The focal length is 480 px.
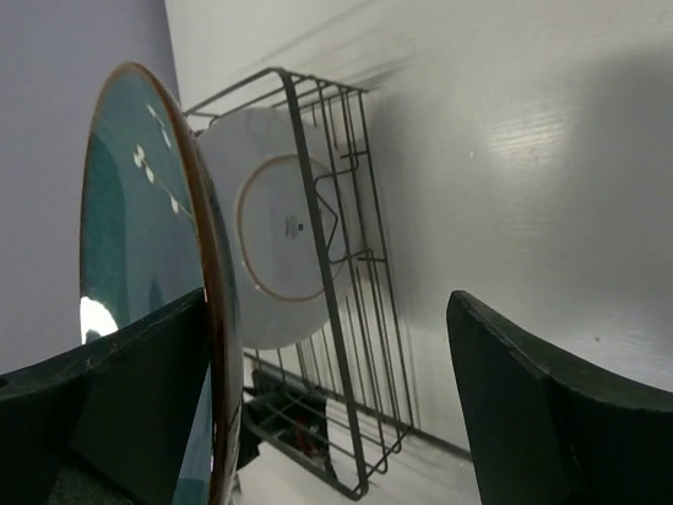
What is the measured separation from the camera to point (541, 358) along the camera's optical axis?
0.289ft

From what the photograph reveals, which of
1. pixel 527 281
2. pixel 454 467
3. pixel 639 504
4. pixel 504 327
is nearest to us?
pixel 639 504

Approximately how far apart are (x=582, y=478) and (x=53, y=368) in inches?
3.39

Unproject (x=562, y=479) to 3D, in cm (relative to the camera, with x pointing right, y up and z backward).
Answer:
(3.2, -3.3, -6.9)

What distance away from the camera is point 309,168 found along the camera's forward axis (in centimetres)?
39.9

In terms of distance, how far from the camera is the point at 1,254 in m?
0.75

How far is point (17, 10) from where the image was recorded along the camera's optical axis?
741mm

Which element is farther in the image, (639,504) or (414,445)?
(414,445)

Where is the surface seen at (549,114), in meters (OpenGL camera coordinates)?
(0.150, 0.097, -0.330)

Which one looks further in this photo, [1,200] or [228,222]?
[1,200]

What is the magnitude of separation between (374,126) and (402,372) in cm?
25.5

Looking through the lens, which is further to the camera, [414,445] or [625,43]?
[414,445]

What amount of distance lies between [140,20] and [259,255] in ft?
2.24

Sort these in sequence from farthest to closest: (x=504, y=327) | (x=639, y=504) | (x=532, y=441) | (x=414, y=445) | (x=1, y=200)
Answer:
(x=1, y=200), (x=414, y=445), (x=504, y=327), (x=532, y=441), (x=639, y=504)

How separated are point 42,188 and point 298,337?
0.58 m

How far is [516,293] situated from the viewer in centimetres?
38.1

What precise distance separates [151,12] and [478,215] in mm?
763

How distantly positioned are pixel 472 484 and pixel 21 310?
2.341ft

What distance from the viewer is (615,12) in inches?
11.18

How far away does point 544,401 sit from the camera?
0.242 feet

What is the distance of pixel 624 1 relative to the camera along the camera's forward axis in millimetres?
279

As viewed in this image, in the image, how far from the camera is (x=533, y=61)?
0.33 metres

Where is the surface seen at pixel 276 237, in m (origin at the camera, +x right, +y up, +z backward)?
(-0.050, 0.013, -0.403)
